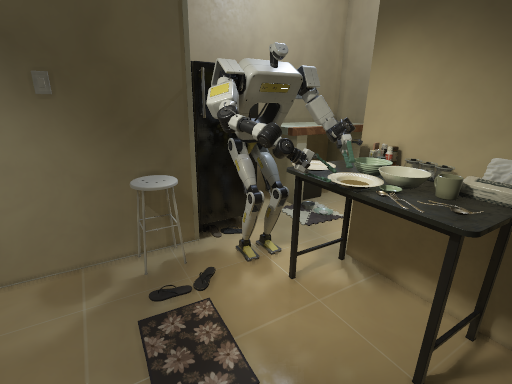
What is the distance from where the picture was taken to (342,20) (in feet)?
11.685

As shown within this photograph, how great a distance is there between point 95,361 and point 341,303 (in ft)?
4.241

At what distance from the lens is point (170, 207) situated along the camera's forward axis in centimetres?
216.2

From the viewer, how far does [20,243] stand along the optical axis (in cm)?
172.6

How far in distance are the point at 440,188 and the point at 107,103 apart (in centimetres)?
187.4

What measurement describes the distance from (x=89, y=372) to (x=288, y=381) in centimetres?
85.8

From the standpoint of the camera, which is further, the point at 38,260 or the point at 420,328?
the point at 38,260

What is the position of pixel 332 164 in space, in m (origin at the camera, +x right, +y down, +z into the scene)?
(0.459, -0.165, 1.688)

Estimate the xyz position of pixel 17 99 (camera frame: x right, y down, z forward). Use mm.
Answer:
(-1302, -505, 1536)

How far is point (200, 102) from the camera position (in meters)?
2.066

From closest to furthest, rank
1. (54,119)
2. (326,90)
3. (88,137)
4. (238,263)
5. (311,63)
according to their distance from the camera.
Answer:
(54,119)
(88,137)
(238,263)
(311,63)
(326,90)

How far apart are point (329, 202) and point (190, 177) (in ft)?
5.860

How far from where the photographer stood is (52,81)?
159.2cm

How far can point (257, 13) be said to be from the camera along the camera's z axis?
9.743 feet

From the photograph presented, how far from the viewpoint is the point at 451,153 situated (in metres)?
1.458

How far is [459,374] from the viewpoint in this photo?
1.239 meters

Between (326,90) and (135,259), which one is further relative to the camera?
(326,90)

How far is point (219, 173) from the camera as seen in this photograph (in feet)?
7.573

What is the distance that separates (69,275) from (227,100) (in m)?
1.564

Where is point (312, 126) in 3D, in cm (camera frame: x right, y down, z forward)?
(62.0, -71.8, 308.7)

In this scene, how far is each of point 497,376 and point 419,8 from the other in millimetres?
1807

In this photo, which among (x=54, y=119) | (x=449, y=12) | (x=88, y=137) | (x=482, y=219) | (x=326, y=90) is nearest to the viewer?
(x=482, y=219)

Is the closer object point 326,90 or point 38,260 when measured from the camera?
point 38,260
